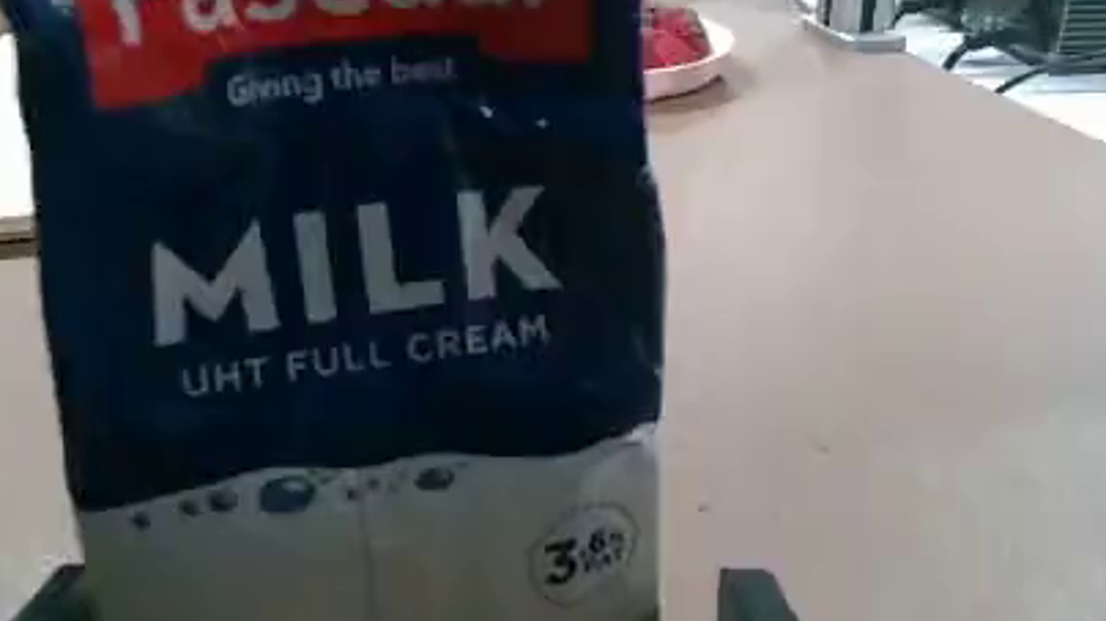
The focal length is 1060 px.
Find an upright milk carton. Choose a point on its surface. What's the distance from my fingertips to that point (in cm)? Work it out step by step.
Where the fingertips would meet: pixel (424, 580), depth: about 15.6 cm
Upright milk carton: pixel (343, 233), depth: about 11.2 cm
Ahead = object depth - fingertip depth = 11.2 - 15.6 = -4.4 cm
Right of the fingertips: about -0.6 cm
Down from the fingertips: about -5.2 cm
Total distance = sqrt(ahead^2 + right^2 + down^2) = sqrt((-4.4)^2 + (-0.6)^2 + (-5.2)^2) = 6.8 cm
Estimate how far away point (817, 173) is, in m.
0.503
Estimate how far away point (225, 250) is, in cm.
11.0
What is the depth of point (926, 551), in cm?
26.2
